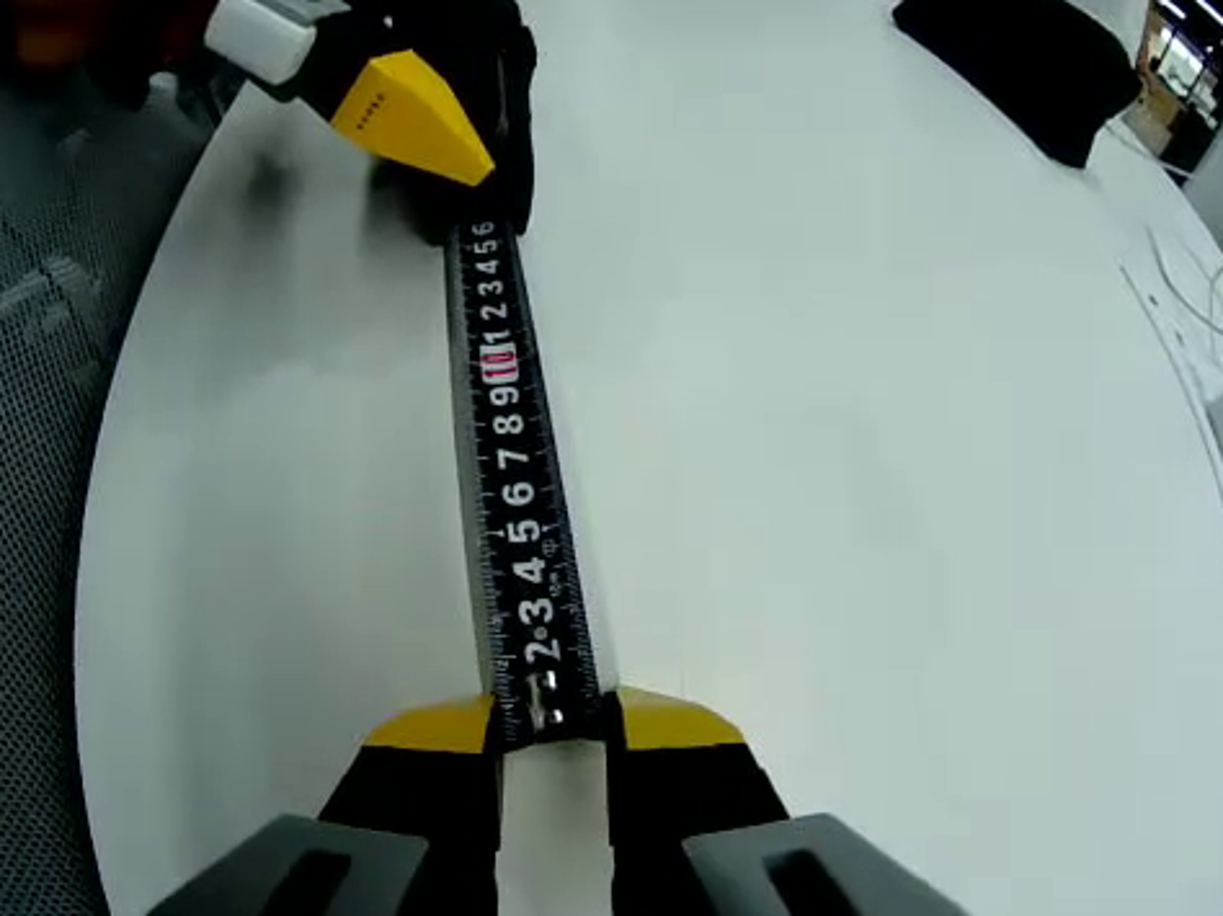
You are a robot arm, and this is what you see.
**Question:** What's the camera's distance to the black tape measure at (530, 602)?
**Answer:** Roughly 12.5 cm.

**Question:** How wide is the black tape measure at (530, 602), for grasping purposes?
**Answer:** It measures about 2.5 cm.

